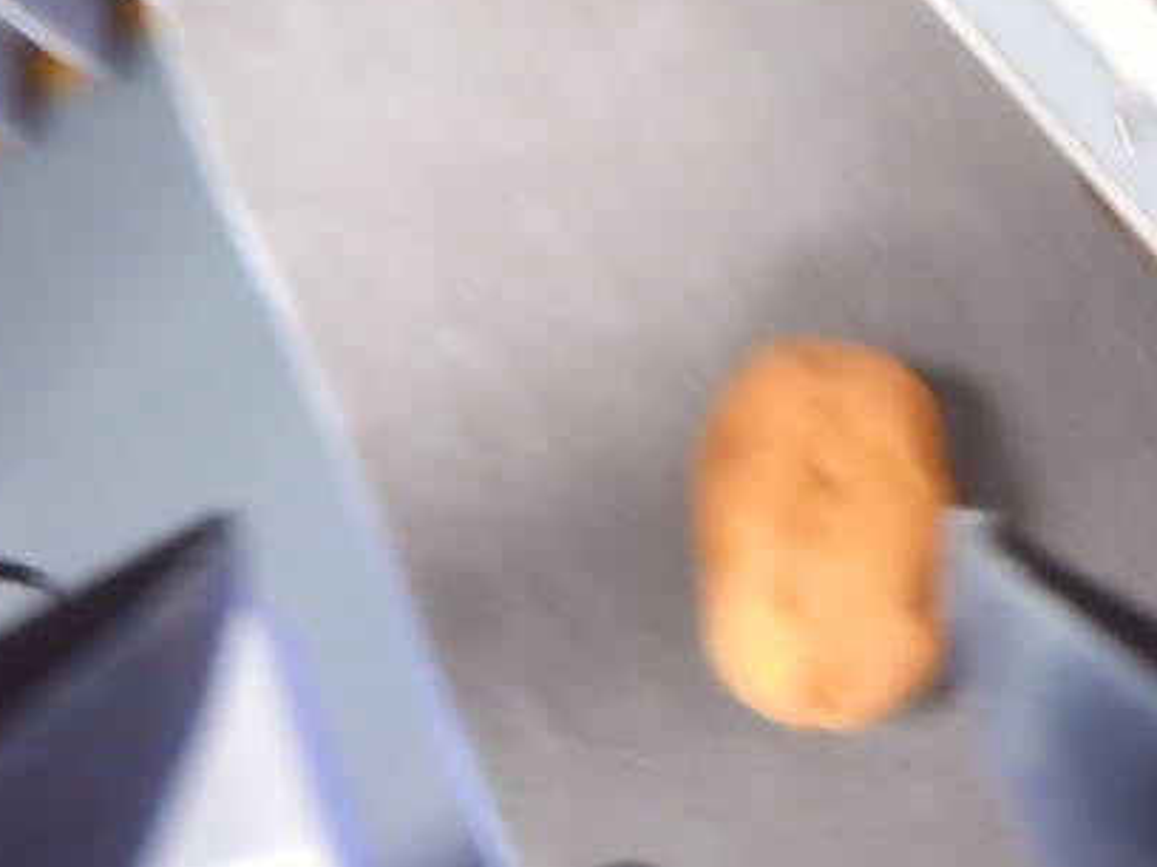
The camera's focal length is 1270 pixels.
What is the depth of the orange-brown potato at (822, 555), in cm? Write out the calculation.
Physical size ≈ 9.0 cm
Opposite edges: (822, 338), (822, 729)
Size in pixels = 729 − 338 = 391 px
Distance from the camera = focal length × physical size / size in pixels = 1270 × 9.0 / 391 = 29.2 cm
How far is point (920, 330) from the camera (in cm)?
34.9
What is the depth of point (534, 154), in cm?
40.8
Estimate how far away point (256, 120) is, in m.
0.452
